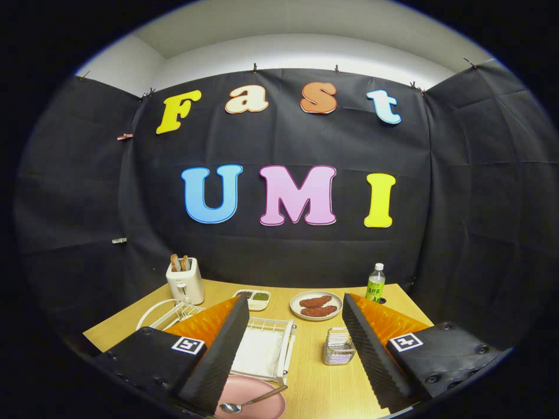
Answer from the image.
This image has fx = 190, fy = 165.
**What's the camera depth reading for the small divided dish? Answer None if you can't see it.**
69.7cm.

**I'm trying to tell which is farther from the camera, the surface at (336, 139) or the white plate. Answer None if you can't see it.**
The surface at (336, 139).

**Point to a green-labelled bottle, then give the depth in centimeters. Answer None if you can't see it.**
(375, 282), 54.7cm

**Where along the depth axis is the surface at (353, 237), counting from the camera?**
86.6cm.

**please estimate depth for the surface at (257, 119)**
86.2cm.

